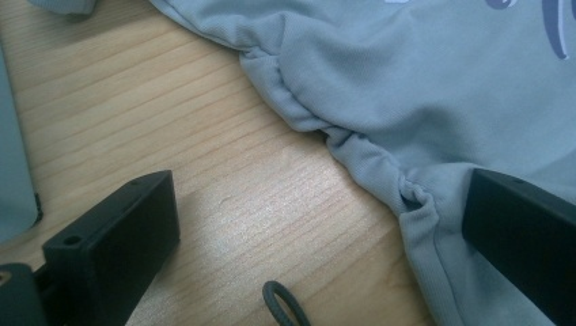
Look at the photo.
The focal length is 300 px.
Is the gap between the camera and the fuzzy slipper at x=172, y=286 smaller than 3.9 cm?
There isn't a fuzzy slipper in this view.

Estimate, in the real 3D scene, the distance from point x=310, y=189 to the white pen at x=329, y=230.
I can't see the white pen here.

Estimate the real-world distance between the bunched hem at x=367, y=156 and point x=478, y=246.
3.9 cm

